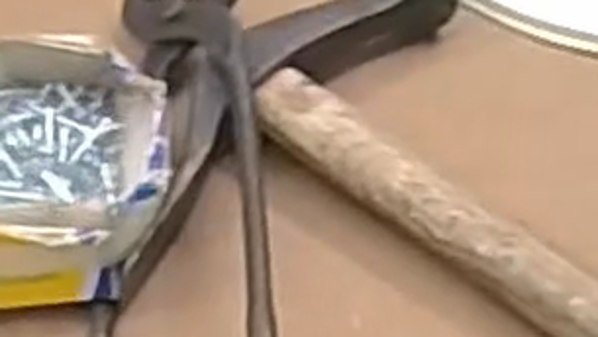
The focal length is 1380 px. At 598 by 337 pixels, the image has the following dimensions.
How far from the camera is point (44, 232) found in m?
0.355

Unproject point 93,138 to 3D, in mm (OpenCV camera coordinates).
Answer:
(-61, -9, 408)

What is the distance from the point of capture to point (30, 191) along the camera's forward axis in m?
0.392

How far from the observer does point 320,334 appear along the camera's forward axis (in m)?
0.381

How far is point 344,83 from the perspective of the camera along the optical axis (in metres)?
0.452

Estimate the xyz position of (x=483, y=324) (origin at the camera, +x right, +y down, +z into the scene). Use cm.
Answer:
(5.2, 4.4, 38.9)

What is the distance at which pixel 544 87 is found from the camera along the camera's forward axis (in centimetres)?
45.2

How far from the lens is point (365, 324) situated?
384 mm

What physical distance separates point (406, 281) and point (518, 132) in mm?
75

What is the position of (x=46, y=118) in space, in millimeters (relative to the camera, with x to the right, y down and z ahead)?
(-76, -15, 411)

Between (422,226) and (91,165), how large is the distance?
98 mm

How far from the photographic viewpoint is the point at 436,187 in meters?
0.395

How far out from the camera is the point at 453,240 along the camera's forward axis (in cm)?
38.7

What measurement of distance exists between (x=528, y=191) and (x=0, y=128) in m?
0.161

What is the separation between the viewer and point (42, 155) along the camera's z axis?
1.317 feet
